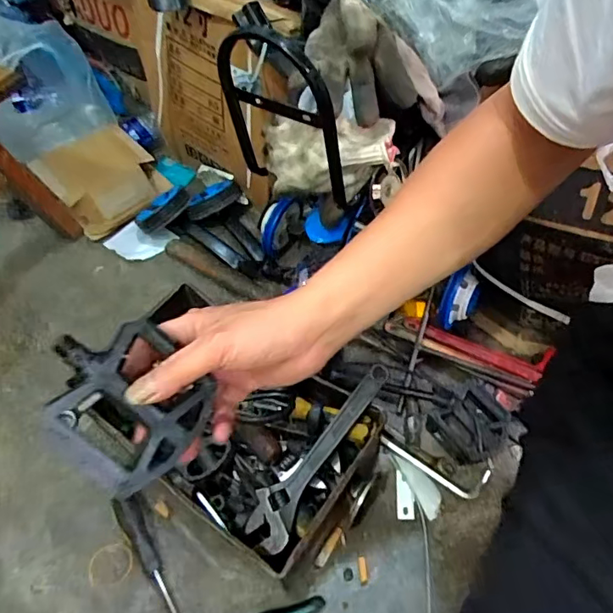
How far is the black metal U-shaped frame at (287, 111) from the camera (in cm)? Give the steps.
Opposite edges: (235, 29), (344, 211)
True size ≈ 20.9 cm
Size in the image = √((344 - 235)² + (211 - 29)²) = 212 px
Focal length ≈ 510 px
Distance = focal length · true size / size in the image = 510 · 20.9 / 212 = 50.3 cm
